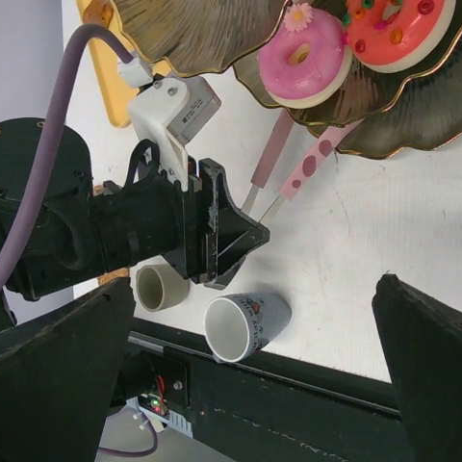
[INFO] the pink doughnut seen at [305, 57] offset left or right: 3.5 centimeters to the right
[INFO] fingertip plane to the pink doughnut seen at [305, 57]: 19.3 centimeters
